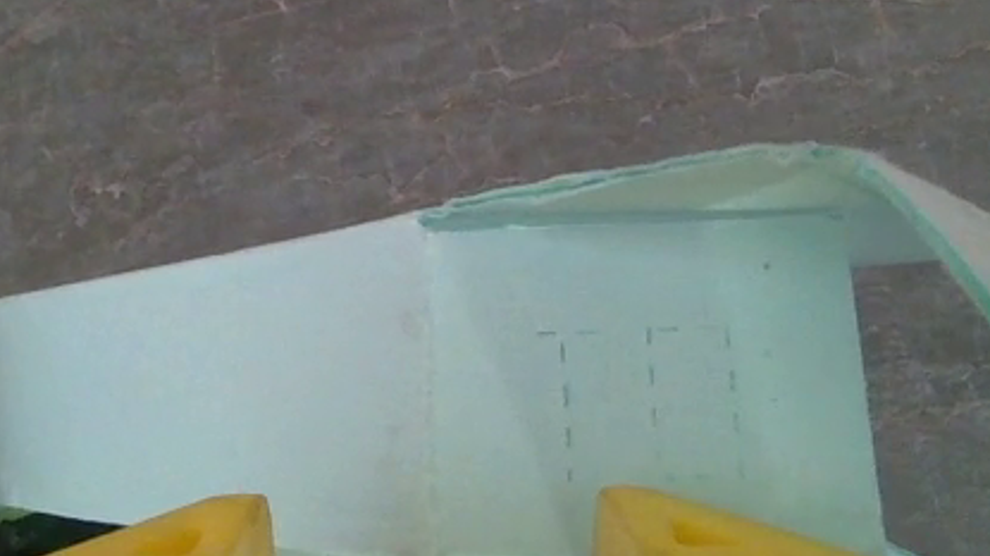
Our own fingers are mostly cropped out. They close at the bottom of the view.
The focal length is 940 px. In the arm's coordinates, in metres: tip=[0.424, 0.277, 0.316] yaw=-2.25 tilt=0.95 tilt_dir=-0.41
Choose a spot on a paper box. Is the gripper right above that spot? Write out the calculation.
Paper box: at (607, 359)
Spot straight below the gripper: (449, 536)
Error right in the image ~ 0.018 m
Error up in the image ~ 0.018 m
Image right, in the arm's axes = (cos(yaw), sin(yaw)) = (cos(-2.25), sin(-2.25)) = (-0.628, -0.778)
Image up, in the arm's axes = (-sin(yaw), cos(yaw)) = (0.778, -0.628)
Move = error right * image right + error up * image up = 0.018 * (-0.628, -0.778) + 0.018 * (0.778, -0.628) = (0.003, -0.025) m
Goal = tip + move = (0.424, 0.277) + (0.003, -0.025) = (0.427, 0.252) m
Length of the move = sqrt(0.003**2 + (-0.025)**2) = 0.025 m
Lined up (within 0.02 m)? 0.025 >= 0.02, so no
